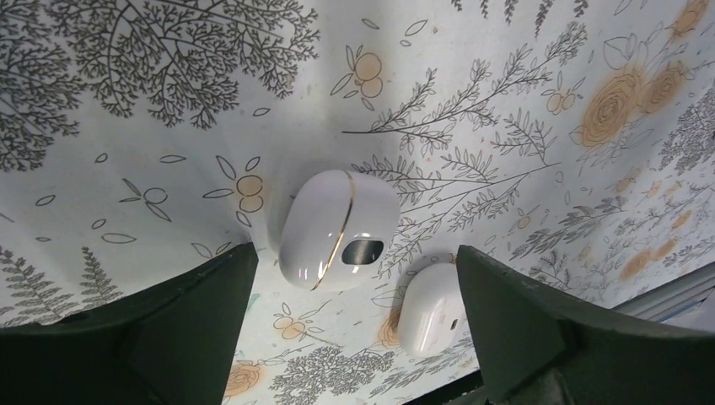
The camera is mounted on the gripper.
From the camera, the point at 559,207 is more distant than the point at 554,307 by 148 millimeters.
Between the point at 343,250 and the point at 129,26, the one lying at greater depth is the point at 343,250.
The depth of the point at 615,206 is 262 millimeters.
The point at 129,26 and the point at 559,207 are 239 millimeters apart.
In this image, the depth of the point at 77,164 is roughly 108 millimeters.
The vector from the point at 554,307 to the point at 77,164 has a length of 137 millimeters.
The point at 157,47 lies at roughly 101 millimeters from the camera.
